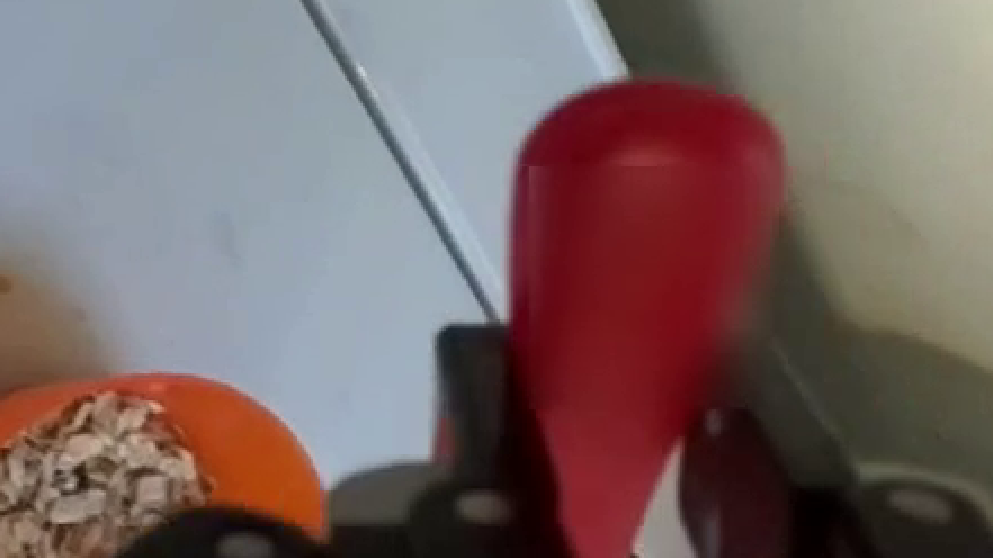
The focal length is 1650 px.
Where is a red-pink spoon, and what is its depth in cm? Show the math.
Pixel: (649, 174)
Endpoints: (509, 309), (718, 367)
Span in the image = sqrt((718 - 509)**2 + (367 - 309)**2) = 217 px
True span ~ 2.0 cm
Depth = focal length * true span / span in the image = 1650 * 2.0 / 217 = 15.2 cm
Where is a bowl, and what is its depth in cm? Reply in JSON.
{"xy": [248, 455], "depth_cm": 39.9}
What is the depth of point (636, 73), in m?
0.62
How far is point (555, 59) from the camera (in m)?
0.49
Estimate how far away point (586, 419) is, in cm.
15.6
